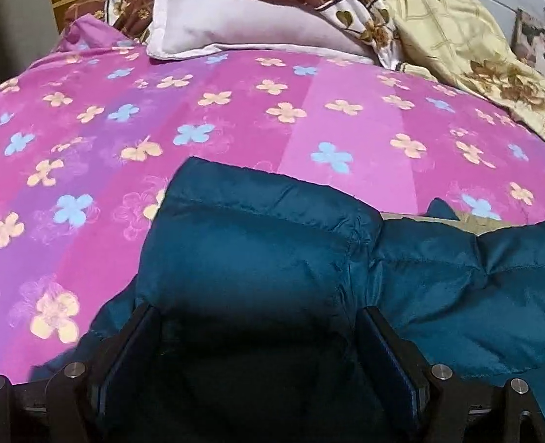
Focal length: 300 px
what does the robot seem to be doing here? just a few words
handling or folding a garment

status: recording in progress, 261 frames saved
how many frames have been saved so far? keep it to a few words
261 frames

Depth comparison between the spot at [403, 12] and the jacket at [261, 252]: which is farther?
The more distant is the spot at [403, 12].

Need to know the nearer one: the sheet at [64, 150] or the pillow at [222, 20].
The sheet is nearer.

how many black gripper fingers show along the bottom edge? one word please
two

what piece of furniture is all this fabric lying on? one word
bed

